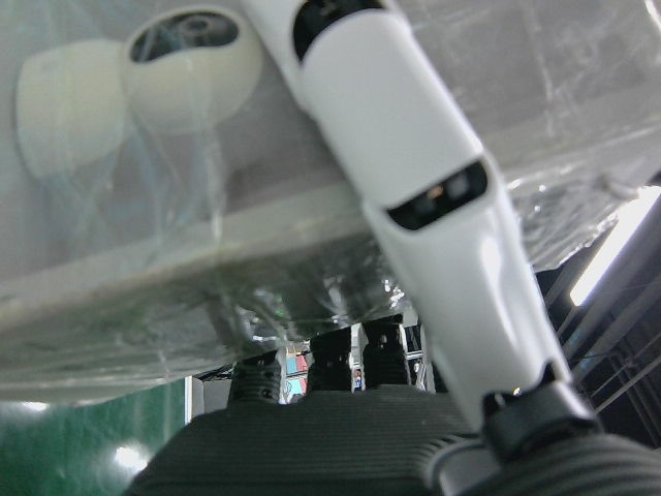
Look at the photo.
How far from the camera would you say the box seen at <207, 206> is? No need to be exact. Spell it out. Answer: nine centimetres
I want the one farther from the camera, the point at <304, 302> or the point at <27, 189>. Answer: the point at <304, 302>
So how far away from us is the point at <565, 141> in this picture? No need to be exact. Spell it out. Answer: nine centimetres
Guess how far the point at <46, 293> is from the lens. No need to be exact. Spell it out. Answer: nine centimetres
distance from camera to the point at <66, 117>? No need to be exact. Spell it out. Answer: ten centimetres
